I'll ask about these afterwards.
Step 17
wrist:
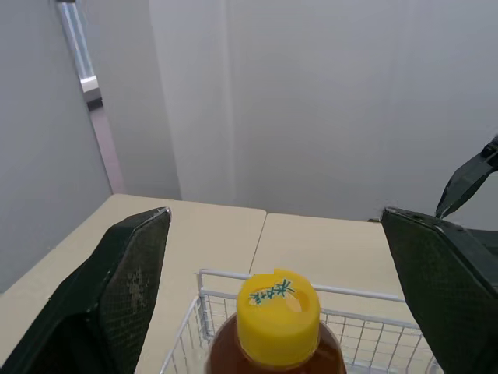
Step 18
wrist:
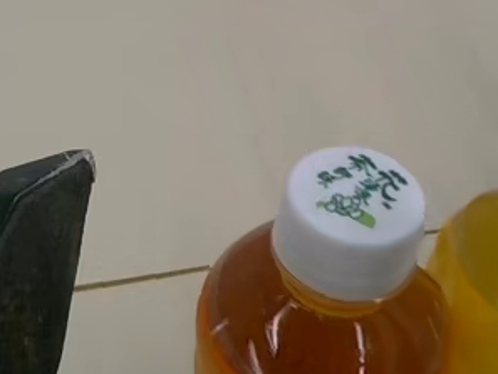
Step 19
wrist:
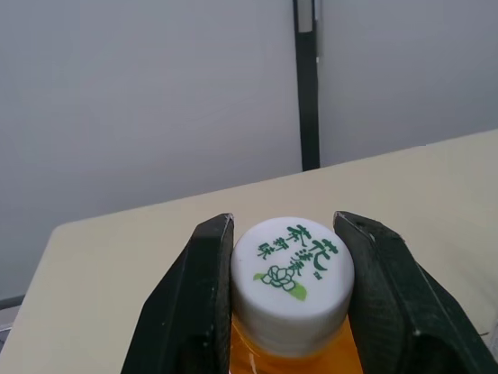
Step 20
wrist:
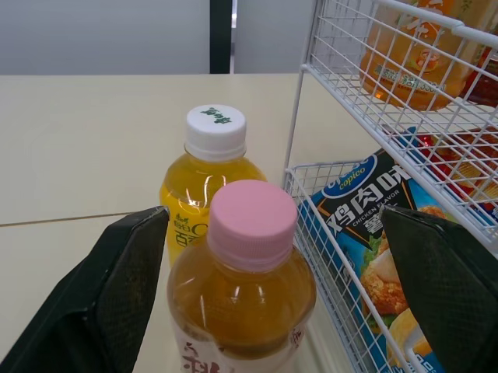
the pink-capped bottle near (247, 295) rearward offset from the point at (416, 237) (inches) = 0.9
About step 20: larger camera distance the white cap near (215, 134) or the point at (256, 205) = white cap near (215, 134)
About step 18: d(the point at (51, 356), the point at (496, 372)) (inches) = 4.5
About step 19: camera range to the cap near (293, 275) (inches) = 3.0
